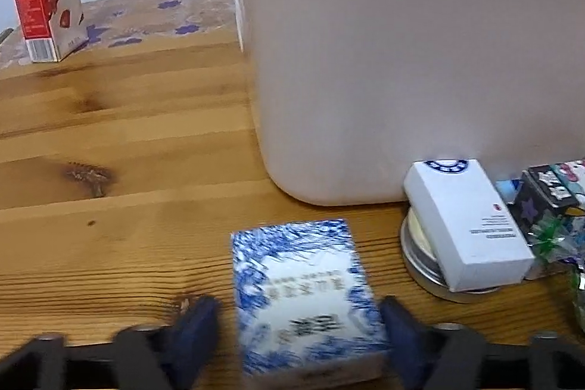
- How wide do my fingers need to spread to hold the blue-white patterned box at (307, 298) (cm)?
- 4.4 cm
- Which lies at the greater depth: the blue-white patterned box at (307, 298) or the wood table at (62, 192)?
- The wood table
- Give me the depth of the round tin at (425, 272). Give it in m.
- 0.167 m
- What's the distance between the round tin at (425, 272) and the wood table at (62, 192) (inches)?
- 7.5 in
